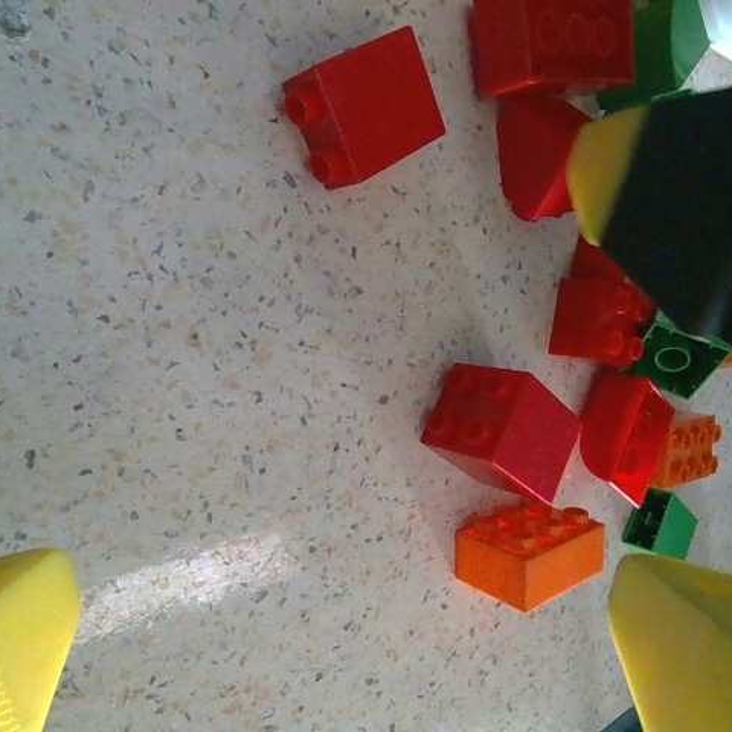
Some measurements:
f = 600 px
If you walked around to the far side and faced the camera, would the small green brick located at (659,522) be on your left or right relative to the lone red brick located at (365,109)? -> left
A stop to keep the red cube located at (499,432) from being shoved away by the gripper should go on which side of the red cube located at (499,432), right or left, in the camera's view? -> right
If the orange brick located at (528,557) and the small green brick located at (659,522) traded places, would the orange brick located at (528,557) end up to the left or right of the small green brick located at (659,522)? -> right
Someone ordered these by distance from the lens, farthest first: the red cube located at (499,432), then the small green brick located at (659,522). Is that wrong or correct? -> wrong
In photo terms, if a rope tied to the red cube located at (499,432) is pulled rightwards, does the red cube located at (499,432) move away from the centre or toward the centre? -> away from the centre
If this were one lens of a stereo pair, which would show the smaller disparity between left and right images: the red cube located at (499,432) or the small green brick located at (659,522)? -> the small green brick
